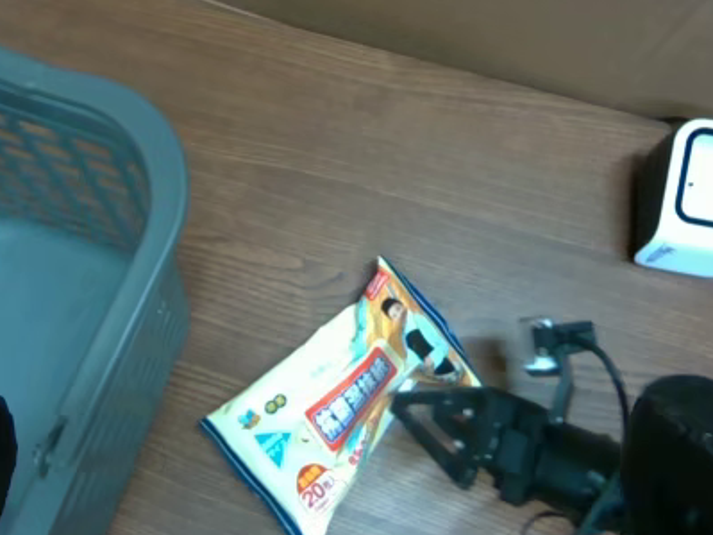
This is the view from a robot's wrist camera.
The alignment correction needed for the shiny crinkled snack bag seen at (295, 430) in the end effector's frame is 1.0 cm to the left and 28.9 cm down.
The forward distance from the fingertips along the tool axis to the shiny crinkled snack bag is 28.1 cm.
